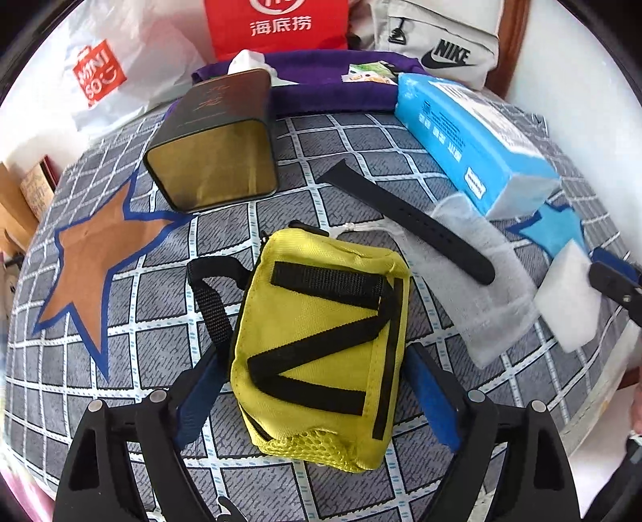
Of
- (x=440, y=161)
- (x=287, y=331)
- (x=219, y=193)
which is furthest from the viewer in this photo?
(x=440, y=161)

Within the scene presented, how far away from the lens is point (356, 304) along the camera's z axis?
0.102 m

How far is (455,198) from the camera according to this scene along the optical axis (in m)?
0.153

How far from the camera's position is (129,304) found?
122 millimetres

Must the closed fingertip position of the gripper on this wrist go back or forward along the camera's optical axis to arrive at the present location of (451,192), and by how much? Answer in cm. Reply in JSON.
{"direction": "forward", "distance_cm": 3.5}

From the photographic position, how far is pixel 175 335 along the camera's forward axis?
0.115m

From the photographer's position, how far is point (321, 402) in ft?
0.271

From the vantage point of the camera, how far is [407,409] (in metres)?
0.102

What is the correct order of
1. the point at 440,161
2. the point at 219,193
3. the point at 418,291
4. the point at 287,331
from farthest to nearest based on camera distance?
the point at 440,161 > the point at 219,193 > the point at 418,291 > the point at 287,331

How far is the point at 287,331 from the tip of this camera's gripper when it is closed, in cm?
3.8

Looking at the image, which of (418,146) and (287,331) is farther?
(418,146)

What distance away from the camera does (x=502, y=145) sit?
114 mm

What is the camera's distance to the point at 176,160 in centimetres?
11.6

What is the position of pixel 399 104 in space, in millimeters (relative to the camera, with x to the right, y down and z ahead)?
(84, -179, 196)

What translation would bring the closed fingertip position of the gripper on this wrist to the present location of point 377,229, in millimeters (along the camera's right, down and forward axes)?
(37, -65, 16)

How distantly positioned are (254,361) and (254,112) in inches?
4.96

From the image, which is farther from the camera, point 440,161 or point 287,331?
point 440,161

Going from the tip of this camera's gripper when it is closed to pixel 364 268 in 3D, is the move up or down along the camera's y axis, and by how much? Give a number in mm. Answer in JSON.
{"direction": "up", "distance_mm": 39}

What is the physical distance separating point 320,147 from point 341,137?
2.5 cm

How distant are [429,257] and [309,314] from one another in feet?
0.277

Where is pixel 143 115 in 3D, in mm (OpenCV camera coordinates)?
(-277, -261, 252)

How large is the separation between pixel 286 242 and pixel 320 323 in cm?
3.8

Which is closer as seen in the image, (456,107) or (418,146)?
(456,107)

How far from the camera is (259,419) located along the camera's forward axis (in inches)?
3.13

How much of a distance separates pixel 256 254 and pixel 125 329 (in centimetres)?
9.6

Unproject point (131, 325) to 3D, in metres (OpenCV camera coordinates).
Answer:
(-0.113, 0.028, 0.116)

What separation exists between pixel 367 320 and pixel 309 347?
2.6 cm
